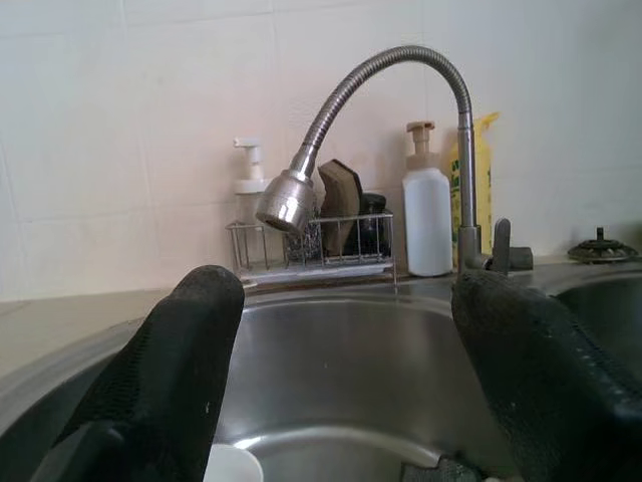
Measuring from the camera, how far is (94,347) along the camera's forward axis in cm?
38.1

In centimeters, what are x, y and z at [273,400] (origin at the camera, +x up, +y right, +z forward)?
(-17.7, -5.6, 45.6)

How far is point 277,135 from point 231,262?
18.6cm

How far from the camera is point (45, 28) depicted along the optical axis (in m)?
0.526

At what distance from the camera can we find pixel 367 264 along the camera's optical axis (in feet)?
1.650

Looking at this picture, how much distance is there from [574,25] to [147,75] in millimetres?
561

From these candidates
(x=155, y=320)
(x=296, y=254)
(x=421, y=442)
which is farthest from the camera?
(x=296, y=254)

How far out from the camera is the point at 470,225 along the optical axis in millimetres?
448

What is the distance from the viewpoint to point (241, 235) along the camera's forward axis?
520 millimetres

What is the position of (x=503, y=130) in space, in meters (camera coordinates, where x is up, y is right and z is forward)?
(0.148, 0.240, 0.547)

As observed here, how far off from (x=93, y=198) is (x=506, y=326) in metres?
0.598

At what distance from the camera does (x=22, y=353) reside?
1.270 feet

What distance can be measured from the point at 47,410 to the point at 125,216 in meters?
0.312

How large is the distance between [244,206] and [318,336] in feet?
0.602

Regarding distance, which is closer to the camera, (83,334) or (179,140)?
(83,334)

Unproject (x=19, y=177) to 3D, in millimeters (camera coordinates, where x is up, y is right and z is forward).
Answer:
(86, -410, 552)

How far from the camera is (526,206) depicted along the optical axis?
0.564 m

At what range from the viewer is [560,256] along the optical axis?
0.563 meters

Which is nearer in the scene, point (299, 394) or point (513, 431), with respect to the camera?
point (513, 431)

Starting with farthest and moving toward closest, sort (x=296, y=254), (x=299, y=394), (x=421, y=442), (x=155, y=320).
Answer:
(x=296, y=254)
(x=299, y=394)
(x=421, y=442)
(x=155, y=320)

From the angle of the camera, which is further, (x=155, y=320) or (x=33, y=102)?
(x=33, y=102)

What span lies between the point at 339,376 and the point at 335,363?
15 millimetres

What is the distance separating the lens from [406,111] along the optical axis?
0.543m
